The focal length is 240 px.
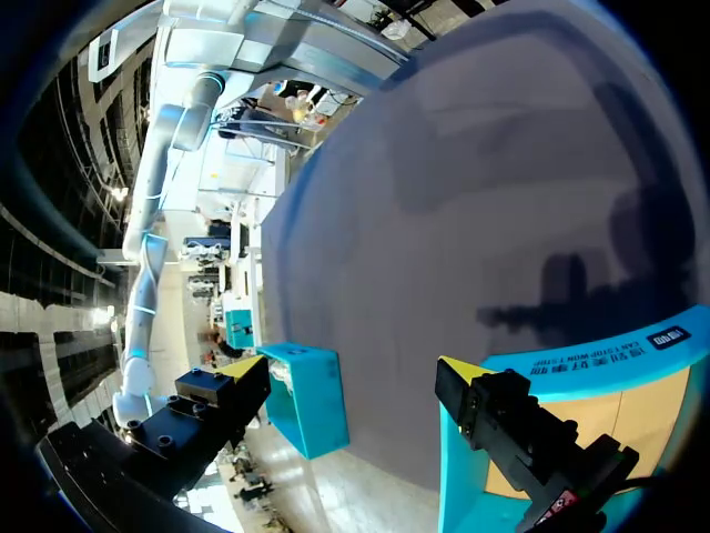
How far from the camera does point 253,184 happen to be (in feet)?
13.14

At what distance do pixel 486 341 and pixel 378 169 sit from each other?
401mm

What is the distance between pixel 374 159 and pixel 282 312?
0.70 metres

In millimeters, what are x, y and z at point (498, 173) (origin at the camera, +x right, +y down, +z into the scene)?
(213, -144, 273)

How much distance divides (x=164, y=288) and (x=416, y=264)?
8.09 meters

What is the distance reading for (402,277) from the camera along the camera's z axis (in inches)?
16.96

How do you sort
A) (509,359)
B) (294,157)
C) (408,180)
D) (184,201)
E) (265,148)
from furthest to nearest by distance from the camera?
(265,148) > (294,157) > (184,201) > (408,180) > (509,359)

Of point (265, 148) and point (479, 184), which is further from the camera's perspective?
point (265, 148)

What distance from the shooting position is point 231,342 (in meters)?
1.53

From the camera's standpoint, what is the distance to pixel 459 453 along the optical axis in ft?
0.64

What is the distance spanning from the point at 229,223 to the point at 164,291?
159.58 inches

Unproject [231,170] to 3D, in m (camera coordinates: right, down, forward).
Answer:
(-2.144, -1.789, 3.457)

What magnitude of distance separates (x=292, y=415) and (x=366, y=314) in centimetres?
59.2

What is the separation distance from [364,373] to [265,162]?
349.9cm

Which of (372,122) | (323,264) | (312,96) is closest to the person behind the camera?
(372,122)

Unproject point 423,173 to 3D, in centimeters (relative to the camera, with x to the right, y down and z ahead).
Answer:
(12.7, -17.8, 38.6)

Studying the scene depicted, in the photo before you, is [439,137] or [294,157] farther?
[294,157]

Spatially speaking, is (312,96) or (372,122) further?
(312,96)

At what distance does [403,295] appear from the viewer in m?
0.43

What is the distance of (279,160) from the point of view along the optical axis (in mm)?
3092

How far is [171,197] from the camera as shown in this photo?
1571mm

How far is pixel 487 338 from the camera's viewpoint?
292 millimetres

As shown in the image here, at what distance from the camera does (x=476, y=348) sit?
0.30 meters
